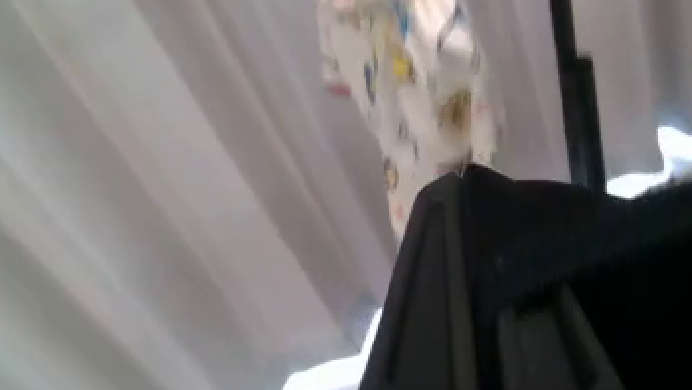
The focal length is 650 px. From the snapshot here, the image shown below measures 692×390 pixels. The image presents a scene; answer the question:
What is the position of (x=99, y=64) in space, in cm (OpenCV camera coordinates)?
(-40.3, -21.4, 110.6)

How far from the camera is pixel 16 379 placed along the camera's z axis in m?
1.28

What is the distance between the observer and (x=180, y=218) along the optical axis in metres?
1.31

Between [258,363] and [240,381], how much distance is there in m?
0.05

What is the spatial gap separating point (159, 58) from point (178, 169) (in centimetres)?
22.0

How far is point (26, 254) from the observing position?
1.18 m

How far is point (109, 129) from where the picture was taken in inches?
45.83

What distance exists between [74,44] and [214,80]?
0.781 feet

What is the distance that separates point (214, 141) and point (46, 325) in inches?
18.62

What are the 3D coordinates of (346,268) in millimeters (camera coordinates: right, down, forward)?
(5, 179, 1559)

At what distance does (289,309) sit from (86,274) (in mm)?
467

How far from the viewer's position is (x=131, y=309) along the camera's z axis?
4.400 feet

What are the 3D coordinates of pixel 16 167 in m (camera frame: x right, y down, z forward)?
(-0.541, -0.044, 1.114)

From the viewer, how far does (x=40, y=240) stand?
3.893 ft

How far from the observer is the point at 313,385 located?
1338 millimetres

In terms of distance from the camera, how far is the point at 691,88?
162.1 cm

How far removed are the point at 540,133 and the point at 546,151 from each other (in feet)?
0.15

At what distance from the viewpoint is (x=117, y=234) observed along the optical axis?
125.0cm
